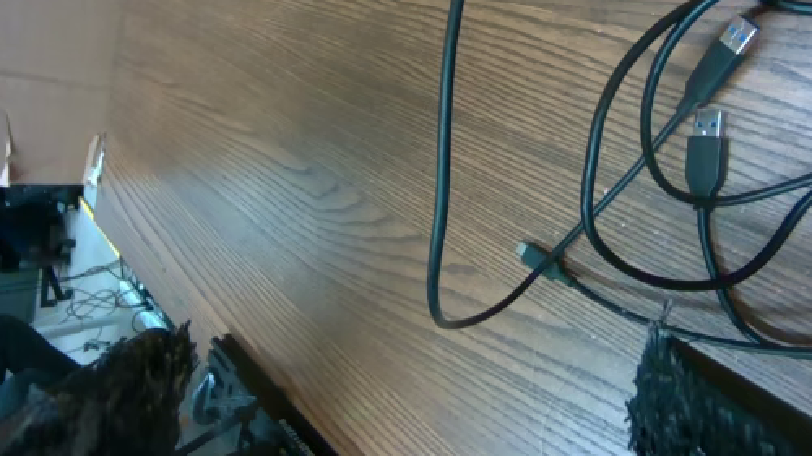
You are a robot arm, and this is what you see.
I need to line up with the USB plug at (705, 145). How far sideways?
Answer:
right: 13.5 cm
How far should I advance the hand so its fingertips are level with the USB plug at (705, 145)?
Answer:
15.8 cm
